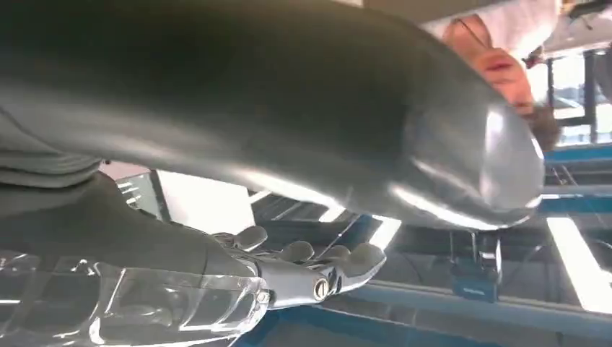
In this photo, does the spot at pixel (485, 314) lie less than 1 metre from the point the shot was taken from? -> nope
Straight-line distance, the spot at pixel (568, 249) to the spot at pixel (559, 38)? In metres, please. -> 1.64
Could you work out the distance between the spot at pixel (485, 314) and the spot at pixel (509, 332)? In metres, please. -> 0.21
Compute the depth difference, the spot at pixel (568, 249) minus the spot at pixel (484, 307). In metres, please. -> 0.41
How far away does the spot at pixel (432, 292) sit from the point where this was shot? In metres, please. -> 2.33
Looking at this photo, what's the depth of the spot at pixel (559, 38)? In metres, please. -> 2.20
How far does the camera sit from the spot at pixel (509, 332)? In metres, please. -> 2.10
